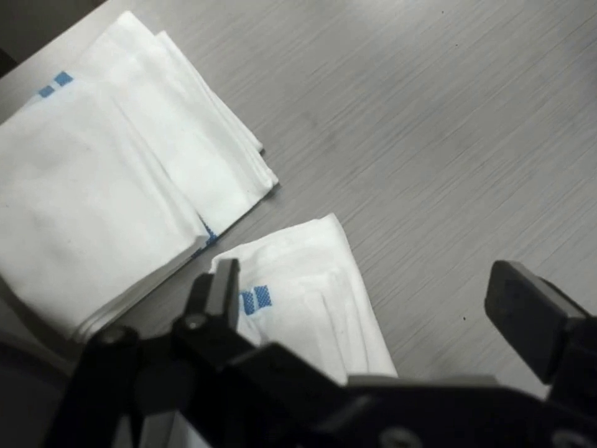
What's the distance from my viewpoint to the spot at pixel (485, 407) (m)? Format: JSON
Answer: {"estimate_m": 0.093}
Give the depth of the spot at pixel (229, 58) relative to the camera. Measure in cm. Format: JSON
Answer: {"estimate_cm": 33.7}
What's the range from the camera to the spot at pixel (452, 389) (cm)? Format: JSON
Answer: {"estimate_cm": 9.8}
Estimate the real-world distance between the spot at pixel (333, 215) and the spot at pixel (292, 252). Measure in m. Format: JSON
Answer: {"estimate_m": 0.042}
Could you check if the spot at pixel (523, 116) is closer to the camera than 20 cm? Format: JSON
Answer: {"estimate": false}
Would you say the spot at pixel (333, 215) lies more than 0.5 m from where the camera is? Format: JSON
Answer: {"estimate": false}
